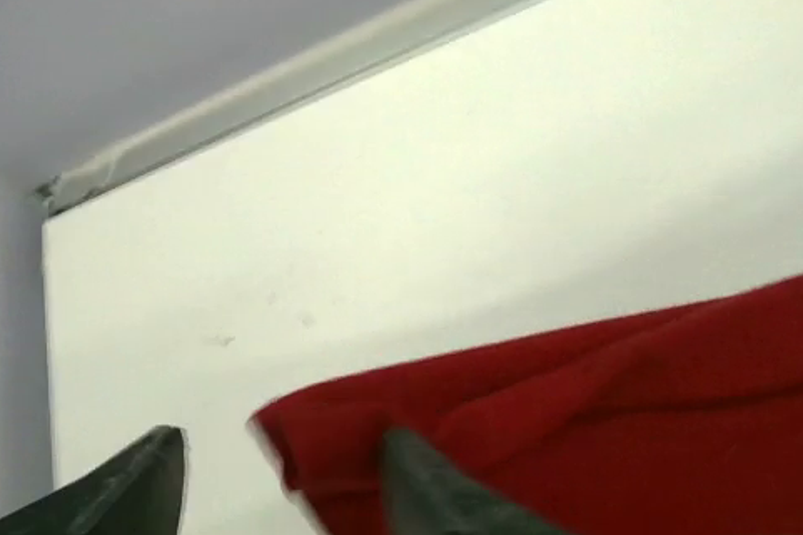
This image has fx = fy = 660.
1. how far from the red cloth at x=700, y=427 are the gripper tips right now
~17.5 cm
